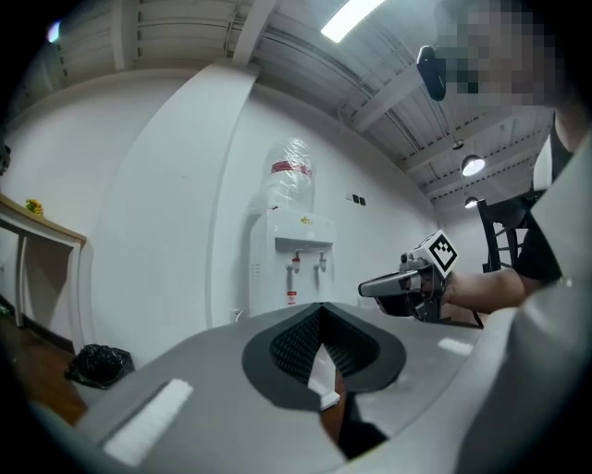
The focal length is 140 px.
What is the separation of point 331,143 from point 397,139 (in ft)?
6.279

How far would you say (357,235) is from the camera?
1.337 metres

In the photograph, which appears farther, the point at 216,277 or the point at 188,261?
the point at 216,277

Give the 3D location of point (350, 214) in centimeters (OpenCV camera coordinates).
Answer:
(52.1, -22.9, 135.5)

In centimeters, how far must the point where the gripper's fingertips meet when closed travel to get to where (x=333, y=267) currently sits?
46.6

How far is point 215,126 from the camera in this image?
0.619m

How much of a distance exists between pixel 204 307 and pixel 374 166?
2.585m

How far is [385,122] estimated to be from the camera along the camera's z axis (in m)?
1.848

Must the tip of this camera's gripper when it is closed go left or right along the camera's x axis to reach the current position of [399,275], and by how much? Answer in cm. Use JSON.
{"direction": "right", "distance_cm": 15.2}

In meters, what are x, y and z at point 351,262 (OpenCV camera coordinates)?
(0.485, 0.235, 1.215)

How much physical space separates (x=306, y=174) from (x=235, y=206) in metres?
0.503

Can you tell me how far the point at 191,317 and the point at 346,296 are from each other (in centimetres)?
107.8

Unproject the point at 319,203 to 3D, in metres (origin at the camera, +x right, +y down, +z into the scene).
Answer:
(0.181, -0.294, 1.188)

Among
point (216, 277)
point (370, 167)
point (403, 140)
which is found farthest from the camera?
point (403, 140)

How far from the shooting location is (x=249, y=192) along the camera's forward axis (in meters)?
0.902

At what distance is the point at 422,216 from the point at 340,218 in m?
3.055

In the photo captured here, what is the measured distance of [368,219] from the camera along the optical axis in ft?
4.895

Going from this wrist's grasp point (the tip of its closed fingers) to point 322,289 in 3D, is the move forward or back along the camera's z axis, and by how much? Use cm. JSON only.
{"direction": "forward", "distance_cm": 41.5}

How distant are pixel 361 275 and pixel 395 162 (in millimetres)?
2932

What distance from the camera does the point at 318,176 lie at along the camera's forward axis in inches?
49.78

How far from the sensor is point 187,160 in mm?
515

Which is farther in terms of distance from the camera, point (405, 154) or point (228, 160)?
point (405, 154)

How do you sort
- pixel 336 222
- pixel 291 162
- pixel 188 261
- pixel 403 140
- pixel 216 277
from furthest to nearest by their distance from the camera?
pixel 403 140 → pixel 336 222 → pixel 216 277 → pixel 291 162 → pixel 188 261

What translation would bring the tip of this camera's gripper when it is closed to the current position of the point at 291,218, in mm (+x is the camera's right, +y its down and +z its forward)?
(-33, -117, 378)

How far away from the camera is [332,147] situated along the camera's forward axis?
1504 mm

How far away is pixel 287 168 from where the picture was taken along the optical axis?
0.595m

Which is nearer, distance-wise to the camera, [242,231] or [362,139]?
[242,231]
